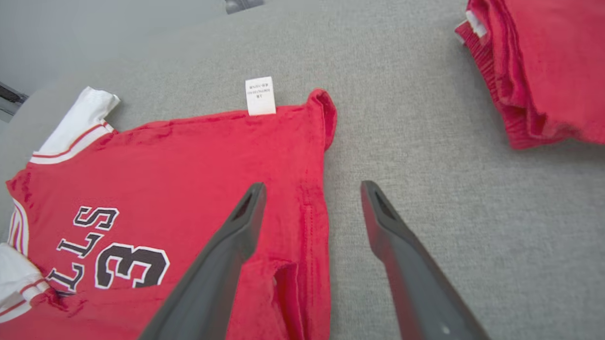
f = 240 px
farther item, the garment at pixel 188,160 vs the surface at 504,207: garment at pixel 188,160
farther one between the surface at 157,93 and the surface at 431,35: surface at 157,93
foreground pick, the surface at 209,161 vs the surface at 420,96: surface at 420,96
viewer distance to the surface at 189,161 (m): 0.238
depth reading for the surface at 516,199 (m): 0.152
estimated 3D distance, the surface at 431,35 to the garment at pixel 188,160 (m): 0.267
